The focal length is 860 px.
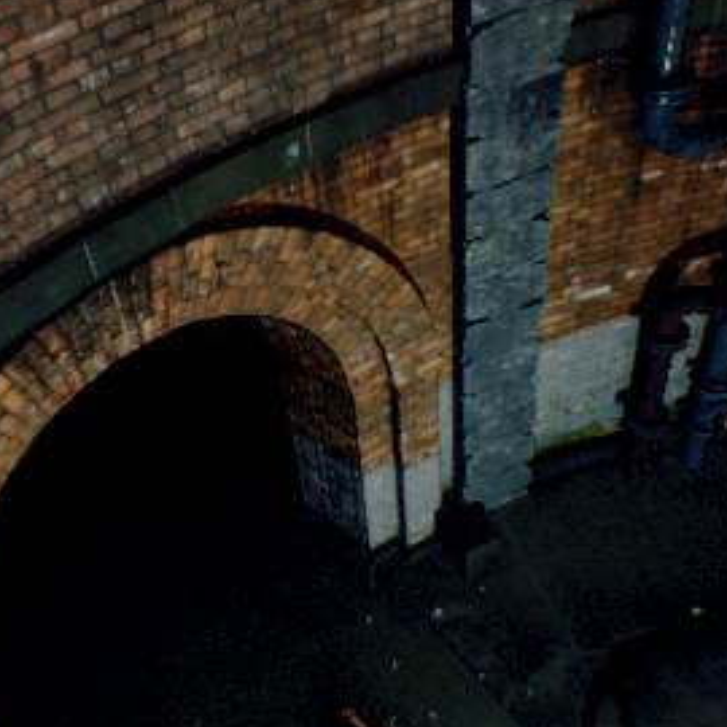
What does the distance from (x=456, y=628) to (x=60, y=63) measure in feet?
19.2

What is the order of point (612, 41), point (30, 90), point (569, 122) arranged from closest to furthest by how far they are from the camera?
point (30, 90) < point (612, 41) < point (569, 122)

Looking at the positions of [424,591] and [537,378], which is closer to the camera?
[537,378]

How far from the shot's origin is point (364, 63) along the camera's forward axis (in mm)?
4675

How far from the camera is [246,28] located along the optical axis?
4.09m

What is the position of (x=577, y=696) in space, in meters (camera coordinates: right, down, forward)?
(1.65, 2.59, 7.50)

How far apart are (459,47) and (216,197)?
5.52 ft

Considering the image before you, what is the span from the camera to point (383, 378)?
6.53 metres

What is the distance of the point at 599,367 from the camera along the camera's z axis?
766cm

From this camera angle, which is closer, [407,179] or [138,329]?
[138,329]

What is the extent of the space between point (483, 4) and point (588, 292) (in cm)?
293

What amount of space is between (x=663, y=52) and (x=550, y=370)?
304 cm

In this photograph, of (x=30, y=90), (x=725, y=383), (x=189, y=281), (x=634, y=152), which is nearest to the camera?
(x=30, y=90)

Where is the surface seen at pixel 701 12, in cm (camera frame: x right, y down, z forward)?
(205, -219, 532)

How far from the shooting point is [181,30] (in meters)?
3.87

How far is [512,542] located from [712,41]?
4510 millimetres

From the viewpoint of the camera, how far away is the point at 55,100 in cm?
359

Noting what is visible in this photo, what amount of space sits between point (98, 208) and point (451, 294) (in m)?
2.99

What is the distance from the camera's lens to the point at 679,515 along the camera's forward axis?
328 inches

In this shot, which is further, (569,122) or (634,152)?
(634,152)

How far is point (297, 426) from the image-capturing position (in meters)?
7.55

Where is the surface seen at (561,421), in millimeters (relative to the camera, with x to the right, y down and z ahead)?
(1715, 450, 8045)

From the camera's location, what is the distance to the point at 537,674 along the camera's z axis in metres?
7.52
